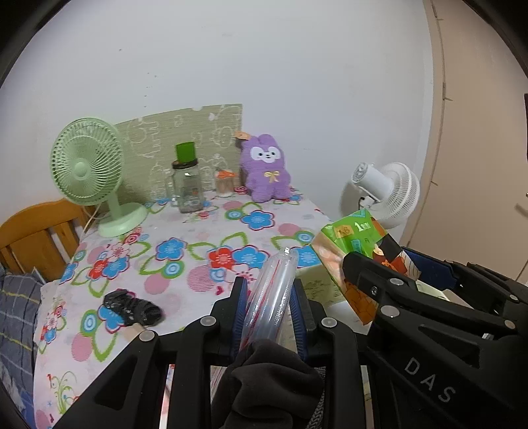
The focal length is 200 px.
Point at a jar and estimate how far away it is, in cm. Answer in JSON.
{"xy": [190, 188], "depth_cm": 50.4}
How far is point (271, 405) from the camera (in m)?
0.055
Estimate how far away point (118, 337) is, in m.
0.224
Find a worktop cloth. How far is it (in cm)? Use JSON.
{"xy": [198, 238], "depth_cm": 44.4}
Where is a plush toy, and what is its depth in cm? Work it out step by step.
Location: (266, 168)
Edge pixels: (243, 174), (285, 164)
Size in the image = sqrt((285 - 243)**2 + (174 - 164)**2) = 43 px
Actual size ~ 12.8 cm
Distance = focal length * actual size / size in the image = 200 * 12.8 / 43 = 59.5 cm
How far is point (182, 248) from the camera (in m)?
0.412
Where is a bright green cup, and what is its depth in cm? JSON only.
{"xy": [185, 152], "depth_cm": 46.0}
